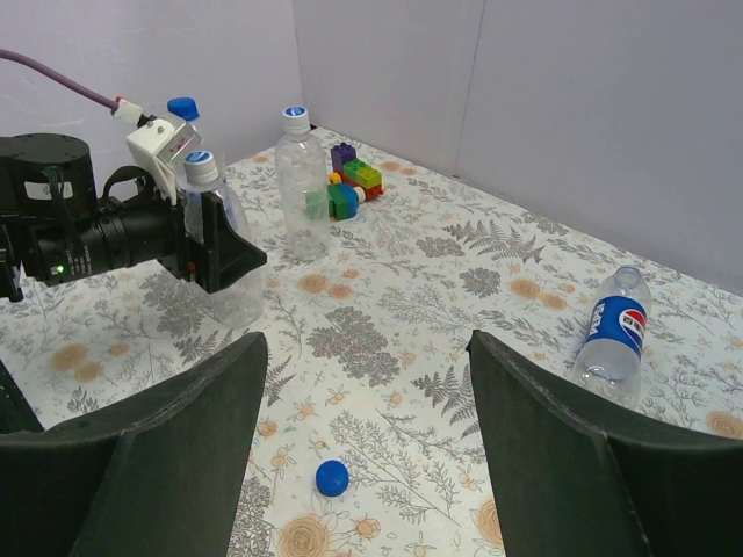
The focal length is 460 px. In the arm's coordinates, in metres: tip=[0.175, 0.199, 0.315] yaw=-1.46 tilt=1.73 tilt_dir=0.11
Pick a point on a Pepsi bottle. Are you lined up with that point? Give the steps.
Pepsi bottle: at (607, 364)
Going straight down, the gripper lands: below the picture
Offset right in the picture ≈ 0.231 m
Offset up in the picture ≈ 0.188 m
Picture right, in the arm's axes = (cos(yaw), sin(yaw)) = (cos(-1.46), sin(-1.46)) = (0.111, -0.994)
Picture up, in the arm's axes = (-sin(yaw), cos(yaw)) = (0.994, 0.111)
Move = offset right × picture right + offset up × picture up = 0.231 × (0.111, -0.994) + 0.188 × (0.994, 0.111) = (0.213, -0.209) m
Goal = tip + move = (0.175, 0.199) + (0.213, -0.209) = (0.388, -0.010) m
Length of the move = √(0.213² + (-0.209)²) = 0.298 m
Lined up (within 0.02 m)? 0.298 ≥ 0.02, so no
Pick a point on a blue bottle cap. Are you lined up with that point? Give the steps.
Blue bottle cap: at (331, 476)
Going straight down, the gripper lands: below the picture
Offset right in the picture ≈ -0.040 m
Offset up in the picture ≈ 0.097 m
Picture right, in the arm's axes = (cos(yaw), sin(yaw)) = (cos(-1.46), sin(-1.46)) = (0.111, -0.994)
Picture up, in the arm's axes = (-sin(yaw), cos(yaw)) = (0.994, 0.111)
Move = offset right × picture right + offset up × picture up = -0.040 × (0.111, -0.994) + 0.097 × (0.994, 0.111) = (0.092, 0.051) m
Goal = tip + move = (0.175, 0.199) + (0.092, 0.051) = (0.267, 0.250) m
Length of the move = √(0.092² + 0.051²) = 0.105 m
Lined up (within 0.02 m)? 0.105 ≥ 0.02, so no
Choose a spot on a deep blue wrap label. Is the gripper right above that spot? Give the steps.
Deep blue wrap label: at (618, 318)
Going straight down, the gripper lands: below the picture
Offset right in the picture ≈ 0.264 m
Offset up in the picture ≈ 0.248 m
Picture right, in the arm's axes = (cos(yaw), sin(yaw)) = (cos(-1.46), sin(-1.46)) = (0.111, -0.994)
Picture up, in the arm's axes = (-sin(yaw), cos(yaw)) = (0.994, 0.111)
Move = offset right × picture right + offset up × picture up = 0.264 × (0.111, -0.994) + 0.248 × (0.994, 0.111) = (0.276, -0.235) m
Goal = tip + move = (0.175, 0.199) + (0.276, -0.235) = (0.451, -0.036) m
Length of the move = √(0.276² + (-0.235)²) = 0.362 m
Lined up (within 0.02 m)? 0.362 ≥ 0.02, so no
